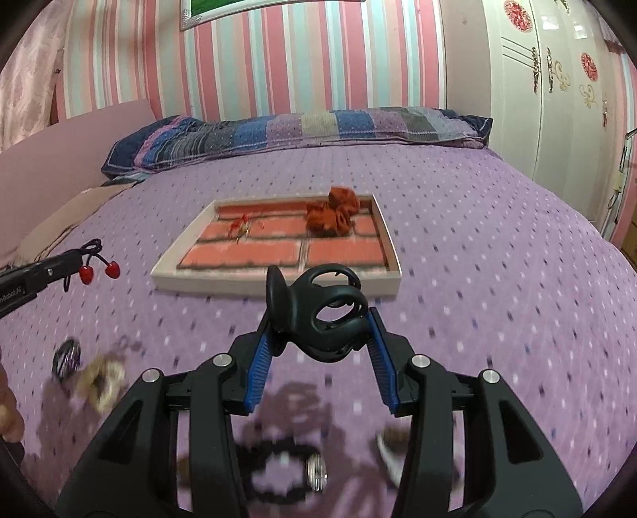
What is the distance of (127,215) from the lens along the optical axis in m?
0.608

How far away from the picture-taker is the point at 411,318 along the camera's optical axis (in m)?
0.252

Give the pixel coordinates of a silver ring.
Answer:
[66, 357]

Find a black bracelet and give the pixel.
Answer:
(279, 474)

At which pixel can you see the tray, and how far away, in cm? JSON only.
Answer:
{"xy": [242, 253], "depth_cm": 37.7}

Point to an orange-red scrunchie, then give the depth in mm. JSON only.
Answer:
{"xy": [333, 217], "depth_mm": 392}

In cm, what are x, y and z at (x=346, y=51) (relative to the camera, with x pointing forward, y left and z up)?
(124.1, -19.6, 136.2)

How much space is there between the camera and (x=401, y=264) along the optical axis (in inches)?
13.04

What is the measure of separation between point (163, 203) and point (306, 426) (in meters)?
0.730

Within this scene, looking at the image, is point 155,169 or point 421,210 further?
point 155,169

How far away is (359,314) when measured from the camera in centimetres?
10.9

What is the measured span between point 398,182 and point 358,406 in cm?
54.3

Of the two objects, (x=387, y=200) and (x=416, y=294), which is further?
(x=387, y=200)

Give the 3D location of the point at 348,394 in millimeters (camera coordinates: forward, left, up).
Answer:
(186, -26, -120)

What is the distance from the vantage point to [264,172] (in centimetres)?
75.0

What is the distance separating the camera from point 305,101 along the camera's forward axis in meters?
1.475

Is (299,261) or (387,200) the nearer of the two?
(299,261)

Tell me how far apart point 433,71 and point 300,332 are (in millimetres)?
1933

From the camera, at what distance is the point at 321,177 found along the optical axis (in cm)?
65.1

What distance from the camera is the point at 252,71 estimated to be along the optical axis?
4.401 ft

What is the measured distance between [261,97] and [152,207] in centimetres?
127.7
